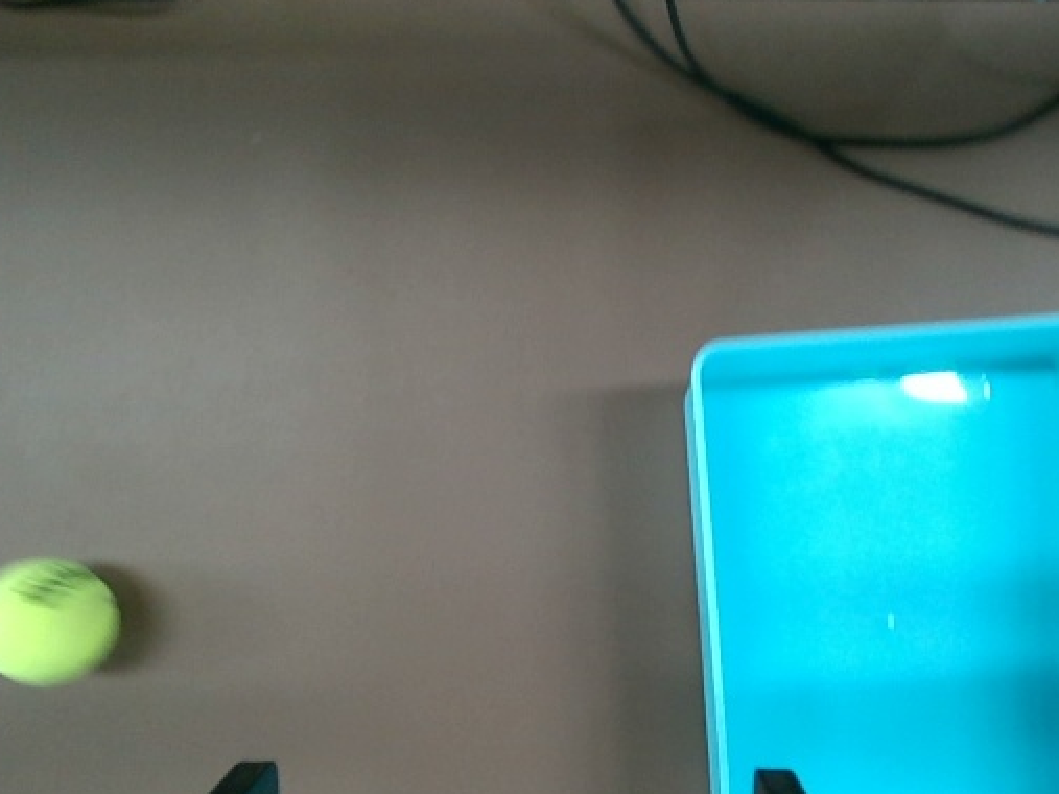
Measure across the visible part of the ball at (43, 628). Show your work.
Actual span: about 7.0 cm
Edge pixels: (43, 558), (43, 686)
Span in pixels = 686 - 558 = 128 px
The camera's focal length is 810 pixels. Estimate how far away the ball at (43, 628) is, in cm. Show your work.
Depth = focal length * actual span / span in pixels = 810 * 7.0 / 128 = 44.3 cm
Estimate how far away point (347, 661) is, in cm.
47.6
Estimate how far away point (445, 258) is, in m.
0.47
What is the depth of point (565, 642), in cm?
47.6
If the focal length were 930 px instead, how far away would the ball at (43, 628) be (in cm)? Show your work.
Depth = focal length * actual span / span in pixels = 930 * 7.0 / 128 = 50.9 cm
